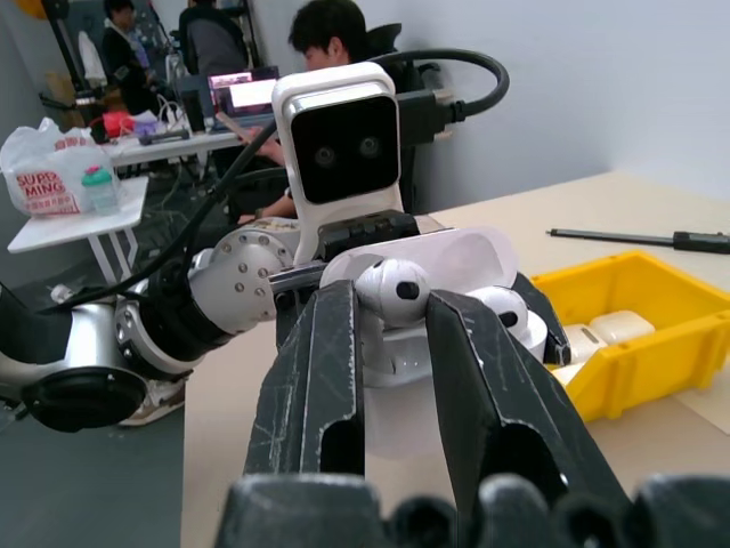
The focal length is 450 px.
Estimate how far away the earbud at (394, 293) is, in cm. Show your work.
Real size ≈ 1.5 cm
Edges: (375, 313), (421, 267)
Size in the image = √((421 - 375)² + (313 - 267)²) = 65 px
Distance = focal length × real size / size in the image = 450 × 1.5 / 65 = 10.4 cm
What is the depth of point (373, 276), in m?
0.102
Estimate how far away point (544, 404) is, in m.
0.062
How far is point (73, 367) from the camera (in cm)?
26.1
